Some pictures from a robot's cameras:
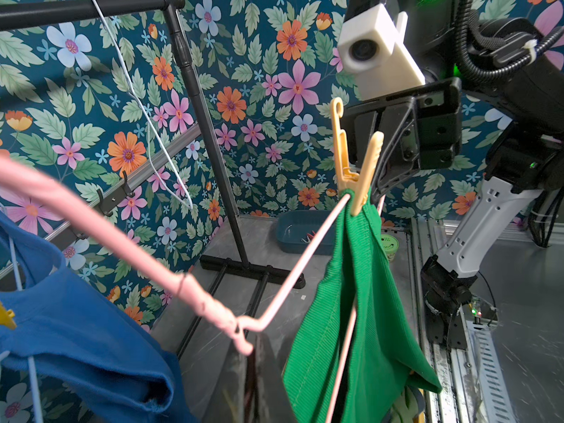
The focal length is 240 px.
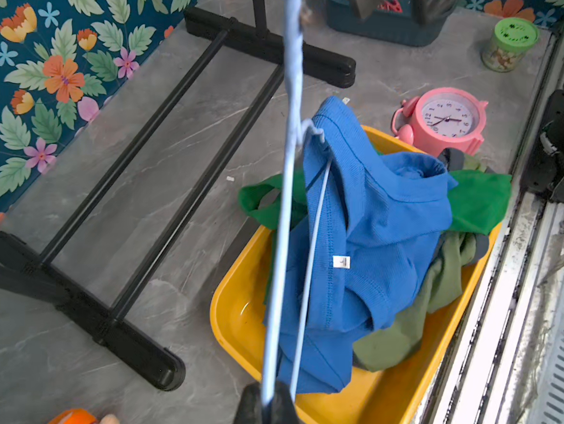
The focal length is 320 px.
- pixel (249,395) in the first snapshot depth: 2.5 inches
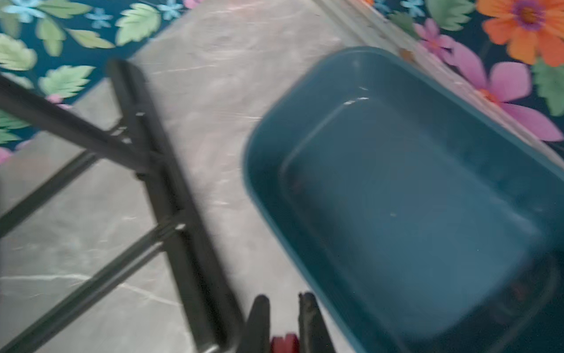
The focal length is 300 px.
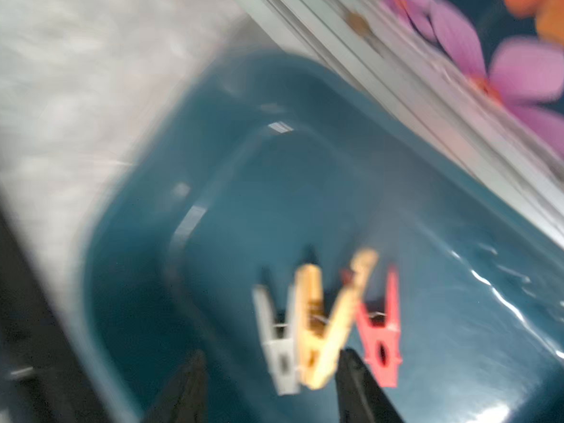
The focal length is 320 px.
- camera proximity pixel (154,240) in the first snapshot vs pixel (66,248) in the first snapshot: Pixel (66,248) in the first snapshot
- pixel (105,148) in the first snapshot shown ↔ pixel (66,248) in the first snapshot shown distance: 9.7 inches
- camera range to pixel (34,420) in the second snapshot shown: 16.2 inches
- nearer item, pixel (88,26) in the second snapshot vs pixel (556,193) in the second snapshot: Pixel (556,193) in the second snapshot
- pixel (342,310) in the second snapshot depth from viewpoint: 13.5 inches
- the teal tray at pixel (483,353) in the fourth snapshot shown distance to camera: 6.9 inches
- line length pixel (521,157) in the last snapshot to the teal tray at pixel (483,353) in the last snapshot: 3.9 inches
